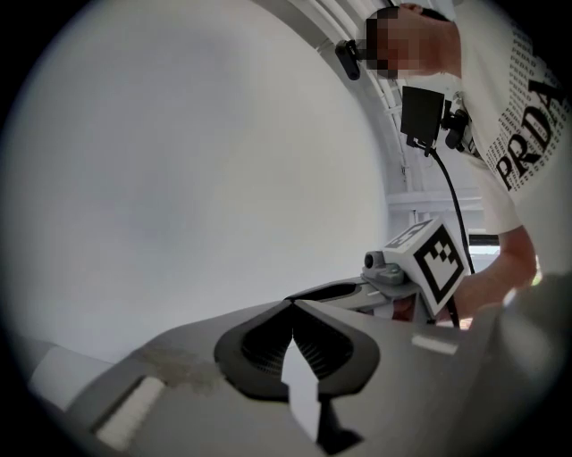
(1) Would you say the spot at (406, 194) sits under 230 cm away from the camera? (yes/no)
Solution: Yes
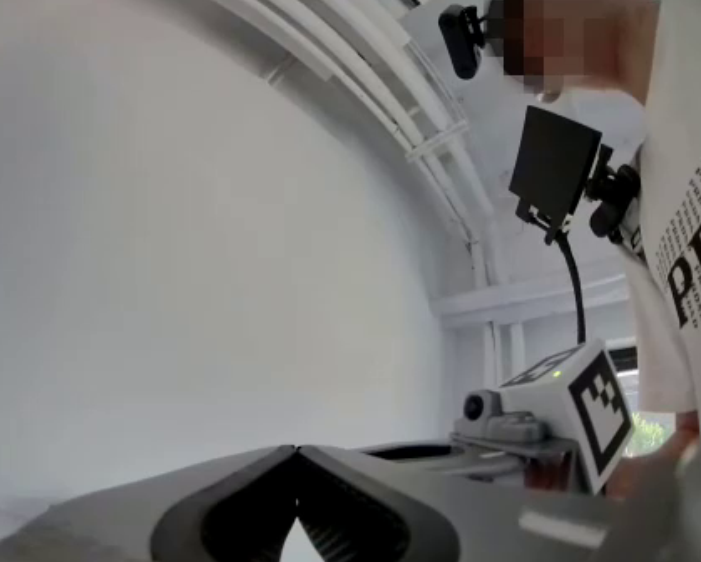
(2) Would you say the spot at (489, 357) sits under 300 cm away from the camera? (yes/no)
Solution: Yes
